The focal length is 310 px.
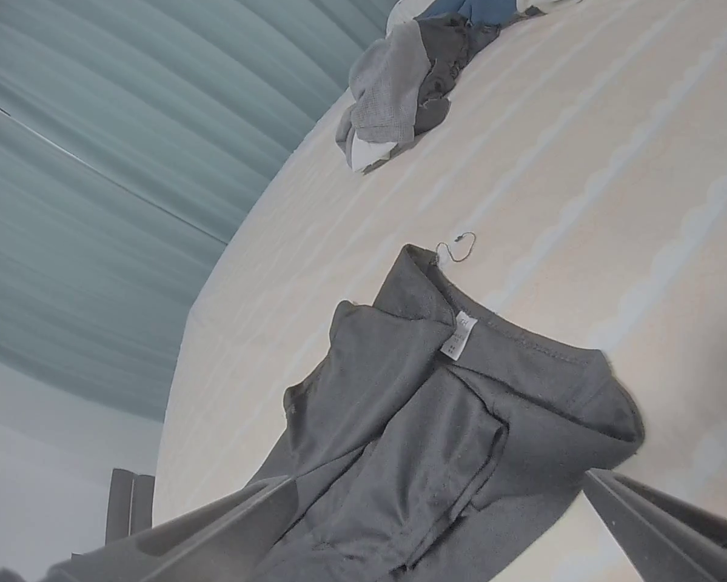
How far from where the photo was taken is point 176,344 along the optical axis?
78.16 inches

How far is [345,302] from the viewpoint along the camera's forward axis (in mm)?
325

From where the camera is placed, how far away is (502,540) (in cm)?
11.7

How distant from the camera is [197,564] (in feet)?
0.162

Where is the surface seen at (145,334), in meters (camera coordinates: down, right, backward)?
(0.248, -1.431, -1.885)

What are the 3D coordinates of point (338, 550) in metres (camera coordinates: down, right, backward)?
(0.179, -0.026, -0.181)

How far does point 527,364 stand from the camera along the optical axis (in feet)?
0.513

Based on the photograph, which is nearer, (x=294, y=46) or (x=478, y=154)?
(x=478, y=154)

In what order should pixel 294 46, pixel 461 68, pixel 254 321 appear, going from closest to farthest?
pixel 461 68 → pixel 254 321 → pixel 294 46

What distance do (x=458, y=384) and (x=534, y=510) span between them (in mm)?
86

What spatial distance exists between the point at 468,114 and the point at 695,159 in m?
0.272

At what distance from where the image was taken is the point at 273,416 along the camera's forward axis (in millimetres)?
367

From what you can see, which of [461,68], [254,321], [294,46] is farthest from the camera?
[294,46]

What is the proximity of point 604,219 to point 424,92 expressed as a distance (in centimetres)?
33.5

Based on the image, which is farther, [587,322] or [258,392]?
[258,392]

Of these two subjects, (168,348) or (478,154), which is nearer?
(478,154)

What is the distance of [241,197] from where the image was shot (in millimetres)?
1623

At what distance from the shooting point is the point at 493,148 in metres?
0.275

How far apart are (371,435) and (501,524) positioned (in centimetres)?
11.2

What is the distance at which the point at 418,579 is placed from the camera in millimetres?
134

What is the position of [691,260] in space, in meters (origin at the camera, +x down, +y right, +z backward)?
(-0.021, 0.163, -0.106)

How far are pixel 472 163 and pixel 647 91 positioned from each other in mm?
173

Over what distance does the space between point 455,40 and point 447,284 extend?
1.395 ft
